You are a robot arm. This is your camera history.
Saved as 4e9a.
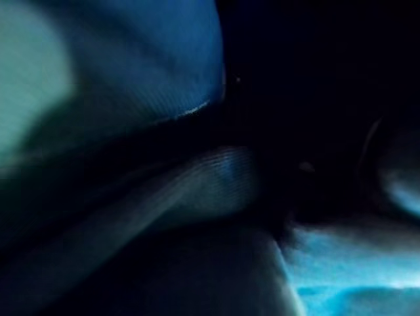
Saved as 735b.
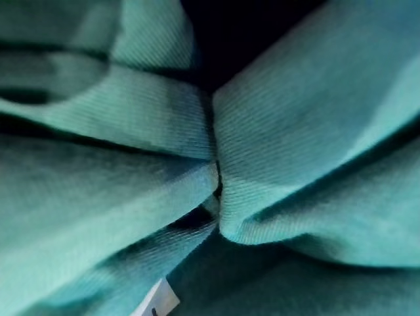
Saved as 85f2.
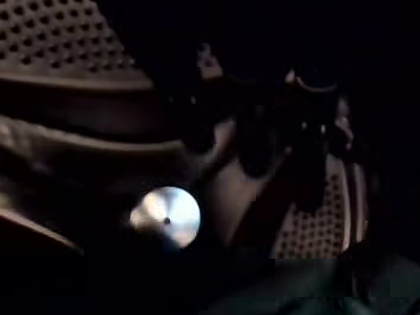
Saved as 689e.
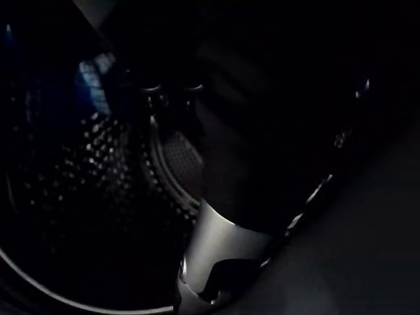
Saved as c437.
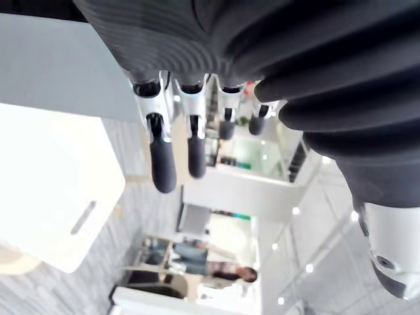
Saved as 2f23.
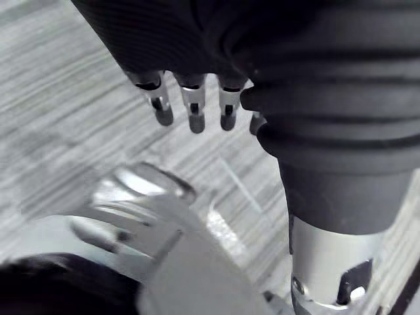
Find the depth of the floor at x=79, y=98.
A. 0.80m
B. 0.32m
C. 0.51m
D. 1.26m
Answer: C
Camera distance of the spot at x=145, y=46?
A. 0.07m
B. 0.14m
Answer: A
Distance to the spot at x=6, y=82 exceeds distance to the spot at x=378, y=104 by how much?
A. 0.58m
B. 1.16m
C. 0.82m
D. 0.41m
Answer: D
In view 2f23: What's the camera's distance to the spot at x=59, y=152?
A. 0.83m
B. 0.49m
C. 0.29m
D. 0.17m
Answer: B
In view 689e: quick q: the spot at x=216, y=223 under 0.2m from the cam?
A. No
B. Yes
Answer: B
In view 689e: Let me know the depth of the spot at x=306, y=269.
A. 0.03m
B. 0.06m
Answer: B
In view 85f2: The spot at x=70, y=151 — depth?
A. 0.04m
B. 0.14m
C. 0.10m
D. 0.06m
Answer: C
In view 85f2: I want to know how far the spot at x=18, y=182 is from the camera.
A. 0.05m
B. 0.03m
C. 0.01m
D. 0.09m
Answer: D
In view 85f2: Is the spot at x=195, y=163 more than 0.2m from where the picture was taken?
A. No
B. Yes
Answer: A
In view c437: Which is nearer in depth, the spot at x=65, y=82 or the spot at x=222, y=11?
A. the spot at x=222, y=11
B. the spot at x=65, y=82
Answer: A
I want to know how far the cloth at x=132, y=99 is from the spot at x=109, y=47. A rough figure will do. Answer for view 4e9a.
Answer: 0.01m
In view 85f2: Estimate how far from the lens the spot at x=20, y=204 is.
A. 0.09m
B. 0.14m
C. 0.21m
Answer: A
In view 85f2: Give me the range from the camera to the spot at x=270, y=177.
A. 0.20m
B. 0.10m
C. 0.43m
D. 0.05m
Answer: B
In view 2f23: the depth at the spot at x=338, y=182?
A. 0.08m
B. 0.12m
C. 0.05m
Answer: C
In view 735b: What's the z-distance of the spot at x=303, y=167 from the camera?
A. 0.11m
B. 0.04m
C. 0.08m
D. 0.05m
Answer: D
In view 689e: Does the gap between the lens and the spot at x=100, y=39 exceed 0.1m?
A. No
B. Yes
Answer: B
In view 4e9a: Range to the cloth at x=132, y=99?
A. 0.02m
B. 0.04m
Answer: B
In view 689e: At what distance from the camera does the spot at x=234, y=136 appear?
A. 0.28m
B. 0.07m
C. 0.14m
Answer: B
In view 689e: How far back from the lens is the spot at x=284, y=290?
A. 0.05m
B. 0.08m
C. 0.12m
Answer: A
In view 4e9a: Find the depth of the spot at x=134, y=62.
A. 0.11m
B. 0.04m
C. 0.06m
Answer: B
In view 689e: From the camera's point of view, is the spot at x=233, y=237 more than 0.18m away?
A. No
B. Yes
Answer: A
